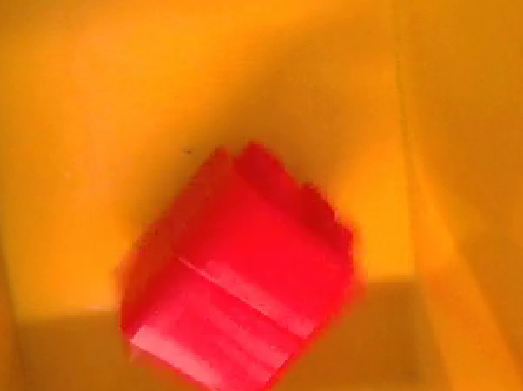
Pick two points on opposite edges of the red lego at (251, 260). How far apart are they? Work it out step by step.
Actual span ≈ 4.6 cm
Opposite edges: (166, 363), (312, 188)
Apparent span = sqrt((312 - 166)^2 + (363 - 188)^2) = 228 px
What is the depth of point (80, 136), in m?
0.159
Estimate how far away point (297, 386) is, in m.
0.166
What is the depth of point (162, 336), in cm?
12.9
